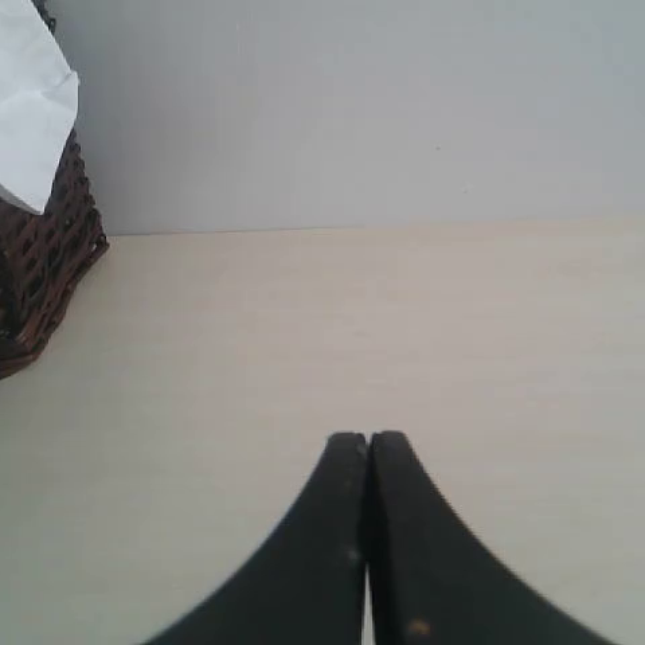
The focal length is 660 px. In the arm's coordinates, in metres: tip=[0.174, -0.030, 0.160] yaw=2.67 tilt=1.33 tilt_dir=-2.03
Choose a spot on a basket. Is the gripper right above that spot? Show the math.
Basket: pixel (3, 269)
Where the gripper would land: below the picture
Gap right in the picture ≈ -0.242 m
Gap up in the picture ≈ 0.301 m
Picture right, in the arm's axes = (cos(yaw), sin(yaw)) = (cos(2.67), sin(2.67)) = (-0.891, 0.454)
Picture up, in the arm's axes = (-sin(yaw), cos(yaw)) = (-0.454, -0.891)
Move = gap right × picture right + gap up × picture up = -0.242 × (-0.891, 0.454) + 0.301 × (-0.454, -0.891) = (0.079, -0.378) m
Goal = tip + move = (0.174, -0.030) + (0.079, -0.378) = (0.253, -0.408) m
Distance to move = √(0.079² + (-0.378)²) = 0.386 m
Lined up (within 0.02 m)? 0.386 ≥ 0.02, so no
